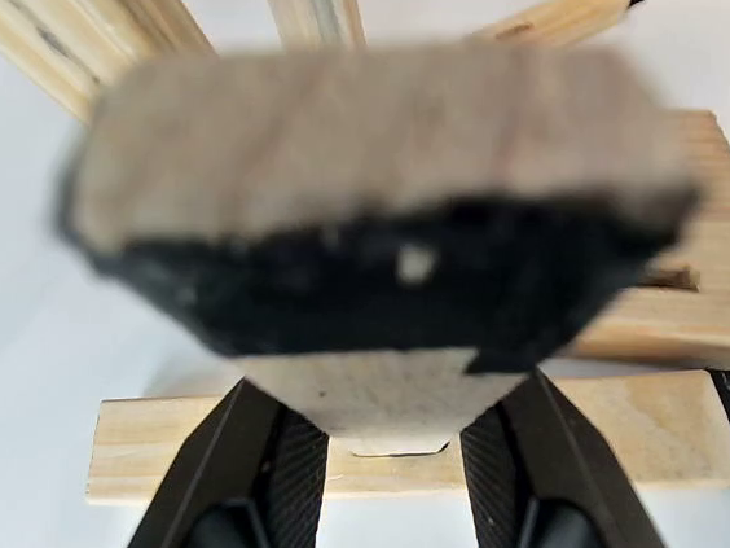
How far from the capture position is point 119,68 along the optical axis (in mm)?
91

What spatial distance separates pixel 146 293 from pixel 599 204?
0.111 ft

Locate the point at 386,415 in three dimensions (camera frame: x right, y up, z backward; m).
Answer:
(0.004, -0.024, -0.064)

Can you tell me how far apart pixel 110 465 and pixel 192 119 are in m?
0.155

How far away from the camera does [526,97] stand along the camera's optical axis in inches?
1.14

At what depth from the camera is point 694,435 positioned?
0.116 meters

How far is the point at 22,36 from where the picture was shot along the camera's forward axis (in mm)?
82

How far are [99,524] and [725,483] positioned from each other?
0.685ft

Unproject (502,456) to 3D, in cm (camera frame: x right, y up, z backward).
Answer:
(2.2, -3.0, -6.1)

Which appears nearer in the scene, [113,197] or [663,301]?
[113,197]

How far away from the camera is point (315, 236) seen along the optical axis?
28mm

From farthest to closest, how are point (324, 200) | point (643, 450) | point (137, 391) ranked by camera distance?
point (137, 391), point (643, 450), point (324, 200)

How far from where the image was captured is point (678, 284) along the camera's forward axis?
147 mm

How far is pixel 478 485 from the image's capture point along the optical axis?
74mm

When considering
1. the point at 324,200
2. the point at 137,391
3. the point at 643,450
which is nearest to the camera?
the point at 324,200

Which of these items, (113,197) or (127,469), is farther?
(127,469)

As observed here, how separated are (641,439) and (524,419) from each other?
7.9 centimetres

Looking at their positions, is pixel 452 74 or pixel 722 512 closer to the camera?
pixel 452 74

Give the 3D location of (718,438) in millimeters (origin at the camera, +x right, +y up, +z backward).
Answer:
(114, -53, -118)

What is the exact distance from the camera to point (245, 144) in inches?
1.19

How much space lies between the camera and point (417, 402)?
0.058 meters

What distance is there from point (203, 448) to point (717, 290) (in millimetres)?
175
